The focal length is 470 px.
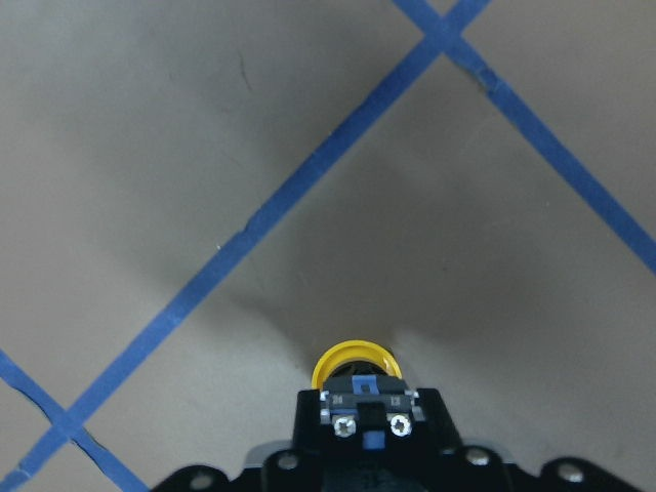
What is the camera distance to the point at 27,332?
213 millimetres

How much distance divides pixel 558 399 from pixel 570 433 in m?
0.017

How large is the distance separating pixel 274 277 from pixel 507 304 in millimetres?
105

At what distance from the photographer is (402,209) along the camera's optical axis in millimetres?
209

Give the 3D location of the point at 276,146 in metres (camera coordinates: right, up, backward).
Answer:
(-0.025, 0.043, -0.208)

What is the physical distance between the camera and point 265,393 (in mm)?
214

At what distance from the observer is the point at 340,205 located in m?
0.209

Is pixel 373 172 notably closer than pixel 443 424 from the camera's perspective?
No

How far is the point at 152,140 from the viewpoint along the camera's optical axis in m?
0.208

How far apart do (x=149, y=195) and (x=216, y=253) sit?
0.129ft

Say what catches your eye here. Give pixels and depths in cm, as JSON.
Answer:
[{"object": "cap", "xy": [356, 356], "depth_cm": 20.5}]

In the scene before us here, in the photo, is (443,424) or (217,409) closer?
(443,424)

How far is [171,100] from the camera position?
8.14 inches

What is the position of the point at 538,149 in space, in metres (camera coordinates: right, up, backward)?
(0.090, 0.042, -0.207)

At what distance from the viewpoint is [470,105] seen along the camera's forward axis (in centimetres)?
20.7

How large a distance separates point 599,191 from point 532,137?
0.123 ft

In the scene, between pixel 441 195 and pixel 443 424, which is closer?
pixel 443 424

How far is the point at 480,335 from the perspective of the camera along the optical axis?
212 millimetres
